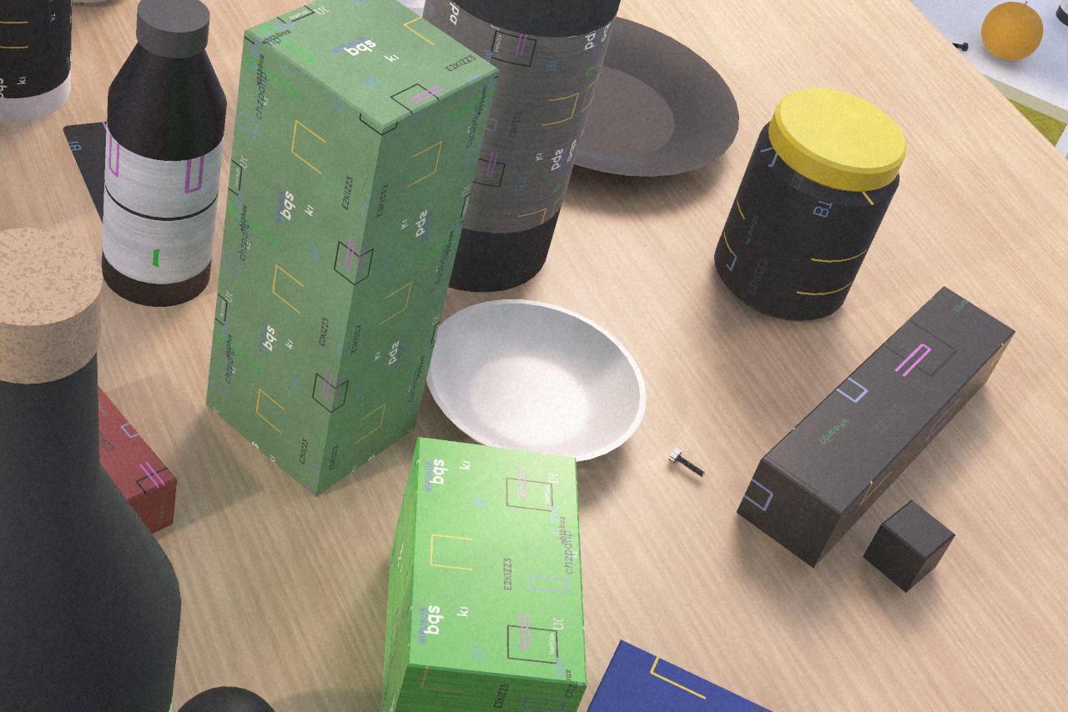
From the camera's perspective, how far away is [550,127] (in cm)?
75.3

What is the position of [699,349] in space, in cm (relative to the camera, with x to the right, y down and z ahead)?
(8.5, -0.3, 82.3)

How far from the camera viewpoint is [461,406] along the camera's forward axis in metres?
0.750

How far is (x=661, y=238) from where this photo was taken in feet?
2.892

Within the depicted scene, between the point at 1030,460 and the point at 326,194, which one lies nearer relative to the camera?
the point at 326,194

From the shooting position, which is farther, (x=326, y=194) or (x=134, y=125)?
(x=134, y=125)

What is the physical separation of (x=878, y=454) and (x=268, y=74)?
1.081ft

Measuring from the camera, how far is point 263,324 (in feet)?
2.184

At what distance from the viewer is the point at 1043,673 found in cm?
71.7

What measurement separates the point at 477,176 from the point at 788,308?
18.6 centimetres

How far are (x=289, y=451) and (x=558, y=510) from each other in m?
0.137

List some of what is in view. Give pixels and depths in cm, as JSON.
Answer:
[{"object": "bowl", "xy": [536, 379], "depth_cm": 77.6}]

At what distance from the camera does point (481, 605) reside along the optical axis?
58.5 cm

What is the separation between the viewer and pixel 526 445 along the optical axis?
74.3cm

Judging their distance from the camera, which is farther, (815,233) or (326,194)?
(815,233)

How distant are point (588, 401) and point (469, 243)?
9.9 centimetres

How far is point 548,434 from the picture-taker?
2.465ft

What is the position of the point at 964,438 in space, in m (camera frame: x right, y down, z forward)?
(0.218, 0.042, 0.817)
